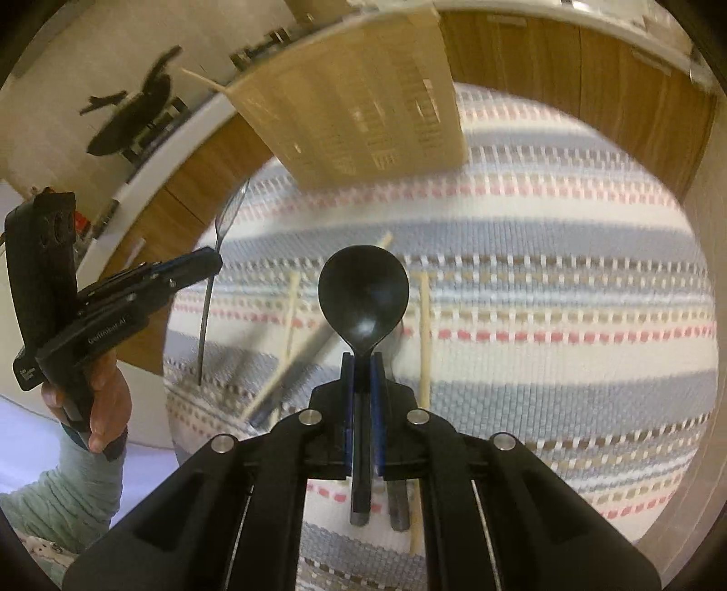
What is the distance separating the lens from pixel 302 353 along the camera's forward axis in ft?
0.71

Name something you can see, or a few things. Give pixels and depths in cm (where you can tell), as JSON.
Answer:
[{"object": "green sleeve", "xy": [58, 491]}, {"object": "mat", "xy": [567, 318], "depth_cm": 15.3}, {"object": "black spoon", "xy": [362, 291], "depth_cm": 12.3}]

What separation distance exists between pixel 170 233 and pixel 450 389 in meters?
0.59

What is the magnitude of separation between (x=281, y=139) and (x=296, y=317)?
0.17 m

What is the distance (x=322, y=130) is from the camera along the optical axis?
0.21m

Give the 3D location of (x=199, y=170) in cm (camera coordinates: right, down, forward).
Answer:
(-33.9, -26.3, 46.6)

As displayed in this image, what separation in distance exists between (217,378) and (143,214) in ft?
1.37

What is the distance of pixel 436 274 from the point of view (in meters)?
0.20

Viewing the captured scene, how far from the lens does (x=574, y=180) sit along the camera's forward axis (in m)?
0.18

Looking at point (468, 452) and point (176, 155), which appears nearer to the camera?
point (468, 452)

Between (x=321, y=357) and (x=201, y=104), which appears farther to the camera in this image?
(x=201, y=104)

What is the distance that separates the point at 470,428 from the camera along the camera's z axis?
152 millimetres

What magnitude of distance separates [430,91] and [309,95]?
94 millimetres

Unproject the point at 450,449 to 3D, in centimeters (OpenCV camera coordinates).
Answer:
(2.3, 4.1, 6.4)

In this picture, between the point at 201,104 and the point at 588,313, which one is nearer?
the point at 588,313

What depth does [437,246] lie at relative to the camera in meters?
0.21

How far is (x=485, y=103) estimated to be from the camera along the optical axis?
0.26m

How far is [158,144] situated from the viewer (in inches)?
17.97
